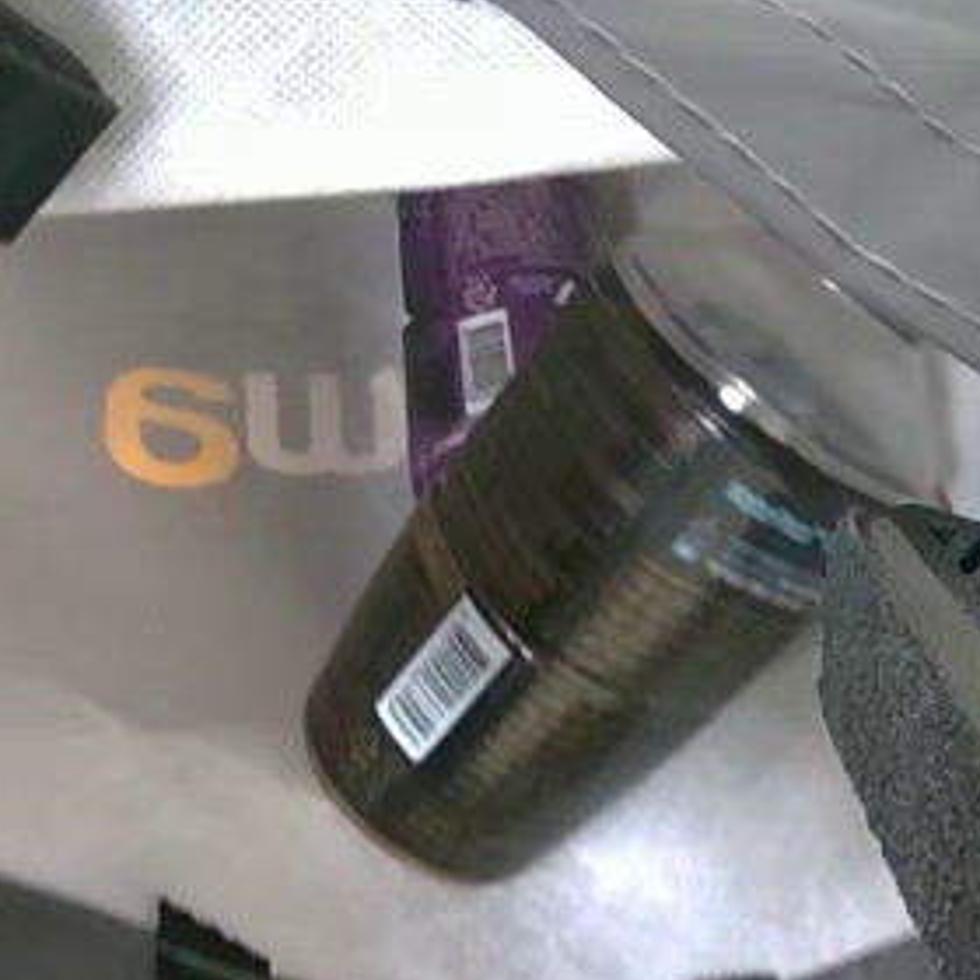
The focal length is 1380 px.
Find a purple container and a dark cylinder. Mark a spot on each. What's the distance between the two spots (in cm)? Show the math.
Purple container: pixel (495, 274), depth ≈ 33.0 cm
Dark cylinder: pixel (554, 572), depth ≈ 24.5 cm
Offset in the image plane ≈ 6.5 cm
Depth offset = 33.0 - 24.5 = 8.5 cm
Distance = sqrt(offset in the image plane^2 + depth offset^2) = sqrt(6.5^2 + 8.5^2) = 10.7 cm
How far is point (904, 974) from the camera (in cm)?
24.8
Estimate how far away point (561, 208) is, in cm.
33.4
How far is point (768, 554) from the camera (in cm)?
23.8
